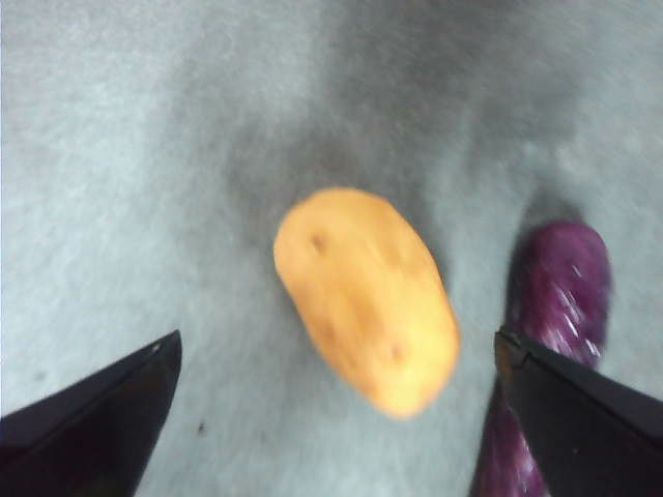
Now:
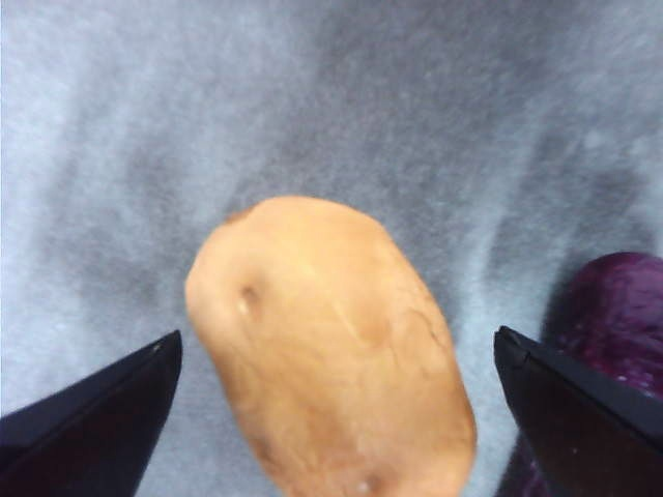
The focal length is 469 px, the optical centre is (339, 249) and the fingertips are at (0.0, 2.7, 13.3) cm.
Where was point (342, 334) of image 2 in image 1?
[373, 259]
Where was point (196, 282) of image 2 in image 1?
[283, 241]
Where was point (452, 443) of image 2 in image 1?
[443, 330]
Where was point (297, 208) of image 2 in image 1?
[340, 195]
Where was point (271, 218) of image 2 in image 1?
[326, 201]
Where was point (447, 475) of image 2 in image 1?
[441, 352]
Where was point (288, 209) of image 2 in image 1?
[335, 196]
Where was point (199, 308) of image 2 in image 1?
[286, 255]
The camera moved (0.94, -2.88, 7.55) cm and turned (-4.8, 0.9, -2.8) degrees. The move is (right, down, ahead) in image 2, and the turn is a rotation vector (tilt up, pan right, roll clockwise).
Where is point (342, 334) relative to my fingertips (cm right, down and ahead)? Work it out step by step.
In image 1: (373, 259)
Lens distortion: small
Corrected for the turn = (373, 259) rotated by (4.8, -0.9, 2.8) degrees = (366, 221)
Parallax in y = 221 - 334 = -113 px
Pixels from centre = 221 - 249 = -28 px
Depth = (focal length * move down - pixels from centre * move ahead) / parallax = (469 * (-2.88) - (-28) * 7.55) / (-113) = (-1350.72 - (-211.4)) / (-113) = -1139.32 / (-113) = 10.1 cm
Right of the camera = (x - centre x) * depth / focal length = (342 - 339) * 10.1 / 469 = 0.1 cm
Down from the camera = (y - centre y) * depth / focal length = (334 - 249) * 10.1 / 469 = 1.8 cm
Offset = (right, down, depth) - fingertips = (0.1, 1.8, 10.1) - (0.0, 2.7, 13.3) = (0.1, -0.9, -3.2) cm
Between the fingers? no
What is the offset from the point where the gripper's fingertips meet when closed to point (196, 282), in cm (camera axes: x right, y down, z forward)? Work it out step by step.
In image 1: (283, 241)
Lens distortion: small
Corrected for the turn = (283, 241) rotated by (4.8, -0.9, 2.8) degrees = (277, 199)
Parallax in y = 199 - 282 = -83 px
Pixels from centre = 199 - 249 = -50 px
Depth = (focal length * move down - pixels from centre * move ahead) / parallax = (469 * (-2.88) - (-50) * 7.55) / (-83) = (-1350.72 - (-377.5)) / (-83) = -973.22 / (-83) = 11.7 cm
Right of the camera = (x - centre x) * depth / focal length = (196 - 339) * 11.7 / 469 = -3.6 cm
Down from the camera = (y - centre y) * depth / focal length = (282 - 249) * 11.7 / 469 = 0.8 cm
Offset = (right, down, depth) - fingertips = (-3.6, 0.8, 11.7) - (0.0, 2.7, 13.3) = (-3.6, -1.9, -1.6) cm
Between the fingers? no
